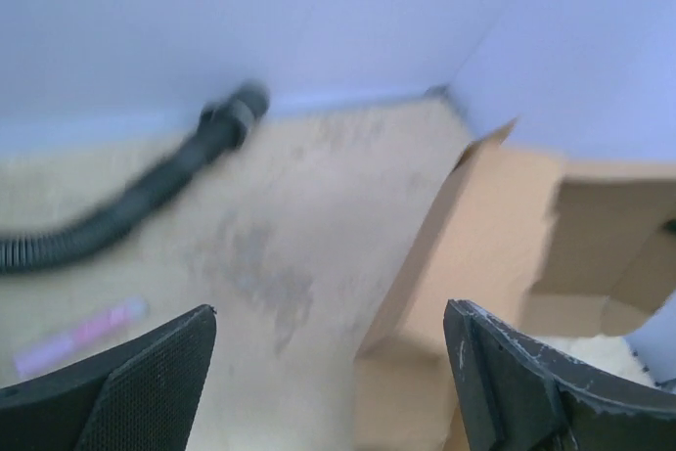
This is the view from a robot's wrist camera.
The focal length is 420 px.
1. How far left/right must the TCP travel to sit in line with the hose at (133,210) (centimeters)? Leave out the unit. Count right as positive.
-24.3
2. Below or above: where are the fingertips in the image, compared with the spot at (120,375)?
above
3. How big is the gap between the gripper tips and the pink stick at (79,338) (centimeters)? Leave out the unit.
38.2
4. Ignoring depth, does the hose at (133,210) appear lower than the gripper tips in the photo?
no
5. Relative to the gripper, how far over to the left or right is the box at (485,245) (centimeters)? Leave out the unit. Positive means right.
9.0
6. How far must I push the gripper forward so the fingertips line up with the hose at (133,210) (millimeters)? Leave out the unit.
254
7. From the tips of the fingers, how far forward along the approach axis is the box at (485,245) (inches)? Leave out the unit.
3.8
